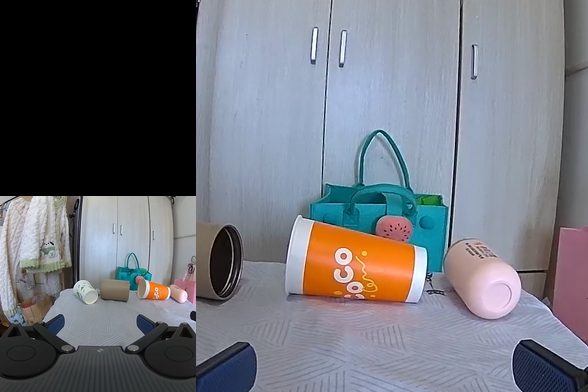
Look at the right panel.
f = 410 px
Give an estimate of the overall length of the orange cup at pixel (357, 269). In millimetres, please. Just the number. 135
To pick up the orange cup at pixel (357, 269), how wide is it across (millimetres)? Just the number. 66
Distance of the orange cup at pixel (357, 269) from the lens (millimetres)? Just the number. 388
